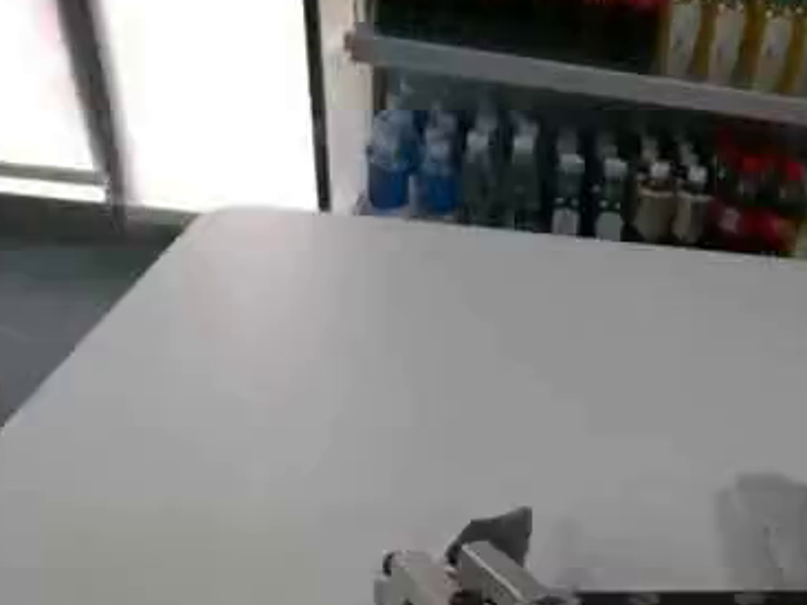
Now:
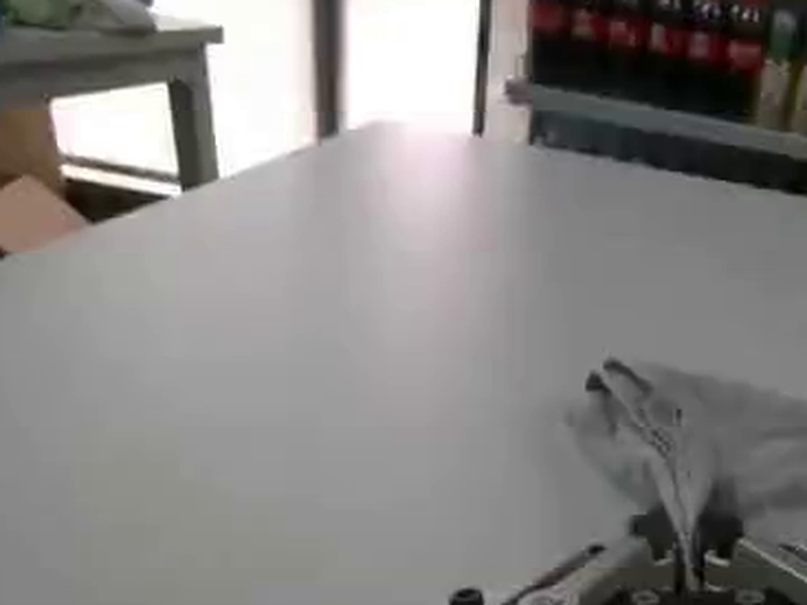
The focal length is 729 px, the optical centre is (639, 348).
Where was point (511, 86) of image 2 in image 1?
[351, 40]
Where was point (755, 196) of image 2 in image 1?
[802, 283]
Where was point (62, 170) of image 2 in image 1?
out of view
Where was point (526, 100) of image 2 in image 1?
[371, 56]
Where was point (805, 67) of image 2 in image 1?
[719, 3]
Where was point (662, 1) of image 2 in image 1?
out of view
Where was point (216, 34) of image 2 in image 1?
out of view
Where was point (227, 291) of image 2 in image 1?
out of view
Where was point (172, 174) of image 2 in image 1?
out of view
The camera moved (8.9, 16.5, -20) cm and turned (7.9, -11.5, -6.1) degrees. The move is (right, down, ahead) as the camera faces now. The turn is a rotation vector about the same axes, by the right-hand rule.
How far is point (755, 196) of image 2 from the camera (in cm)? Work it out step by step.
Match in image 1: (802, 283)
Lens distortion: small
Corrected for the turn = (802, 283) rotated by (-7.9, 11.5, 6.1) degrees = (966, 410)
Disparity in y = 410 - 196 = 214 px
Pixels from centre = 410 - 348 = 62 px
Depth = (focal length × move down - pixels from centre × move ahead) / disparity = (729 × 16.5 - 62 × (-20)) / 214 = (12028.5 - (-1240)) / 214 = 13268.5 / 214 = 62.0 cm
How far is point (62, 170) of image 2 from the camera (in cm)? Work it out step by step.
Match in image 1: out of view, so can't triangulate
Estimated depth ≈ 216.4 cm
